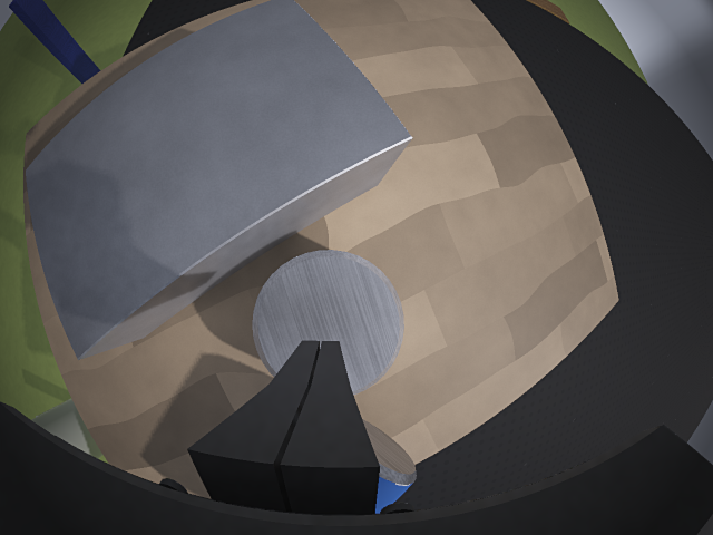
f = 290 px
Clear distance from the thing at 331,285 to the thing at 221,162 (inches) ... 0.6
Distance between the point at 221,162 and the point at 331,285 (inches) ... 3.3
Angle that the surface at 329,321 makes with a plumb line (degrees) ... 90
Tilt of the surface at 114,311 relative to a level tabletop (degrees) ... 0
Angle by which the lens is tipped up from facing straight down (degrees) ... 10
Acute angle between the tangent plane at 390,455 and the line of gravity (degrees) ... 0
